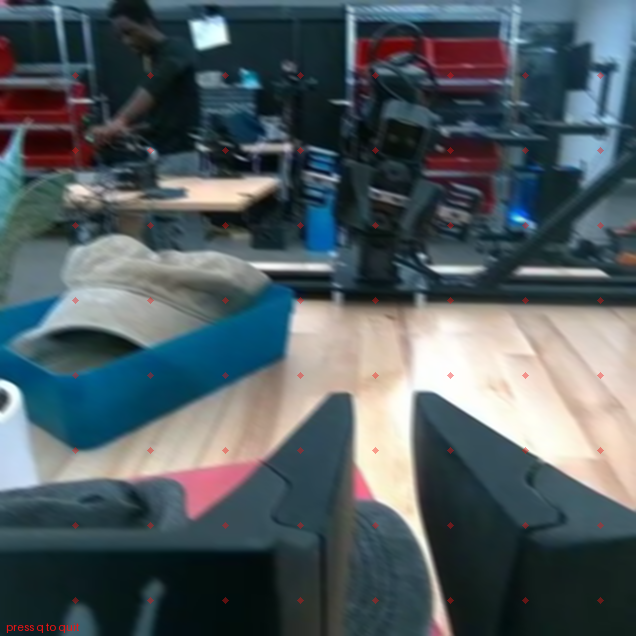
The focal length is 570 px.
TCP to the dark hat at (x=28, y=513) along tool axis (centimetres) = 7.5
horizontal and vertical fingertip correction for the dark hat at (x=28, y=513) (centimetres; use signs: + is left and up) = (12.2, -8.1)
